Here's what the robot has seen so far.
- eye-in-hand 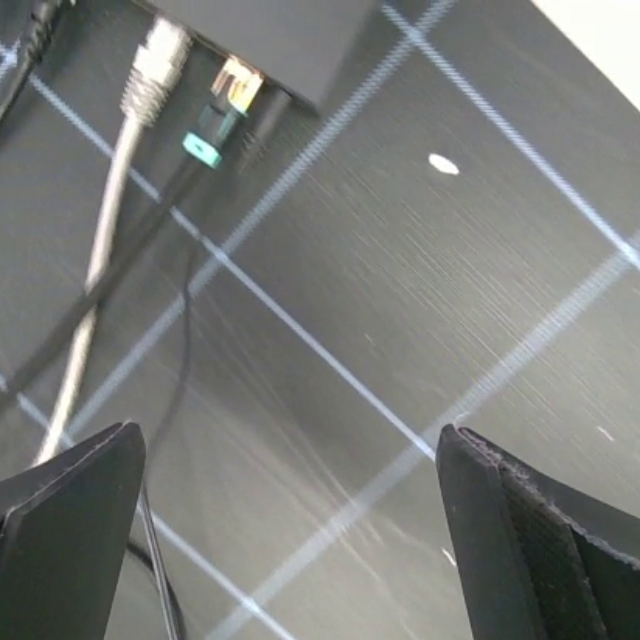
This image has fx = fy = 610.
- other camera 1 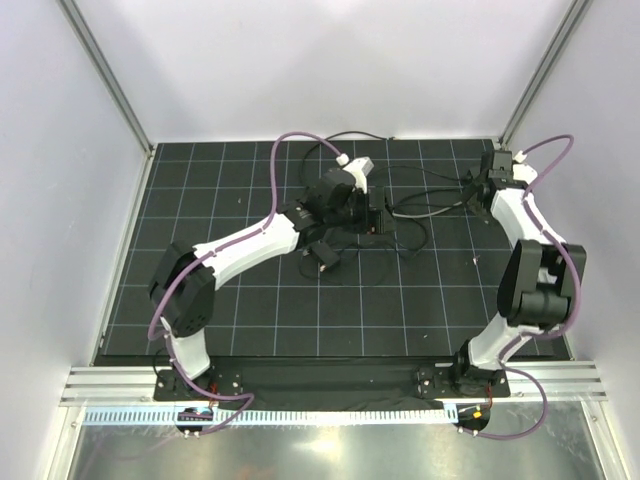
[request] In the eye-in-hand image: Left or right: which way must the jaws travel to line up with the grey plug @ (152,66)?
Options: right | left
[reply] left
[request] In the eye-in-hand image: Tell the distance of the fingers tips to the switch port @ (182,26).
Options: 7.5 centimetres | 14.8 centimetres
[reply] 14.8 centimetres
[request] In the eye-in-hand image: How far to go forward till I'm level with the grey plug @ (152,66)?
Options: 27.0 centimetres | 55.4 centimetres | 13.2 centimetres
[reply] 13.2 centimetres
